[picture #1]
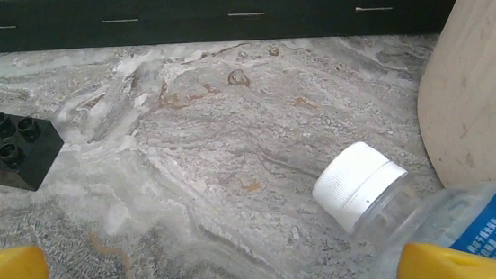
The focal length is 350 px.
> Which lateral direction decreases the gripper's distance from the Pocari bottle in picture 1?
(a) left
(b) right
b
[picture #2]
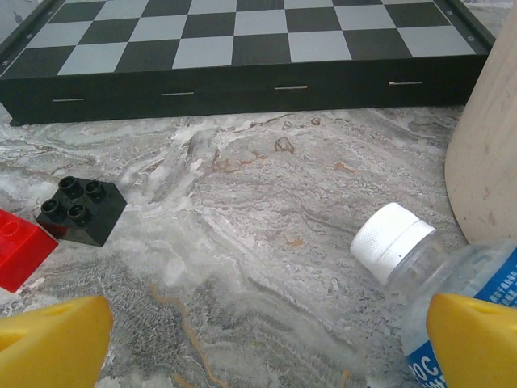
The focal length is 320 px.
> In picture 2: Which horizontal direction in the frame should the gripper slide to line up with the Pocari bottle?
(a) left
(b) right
b
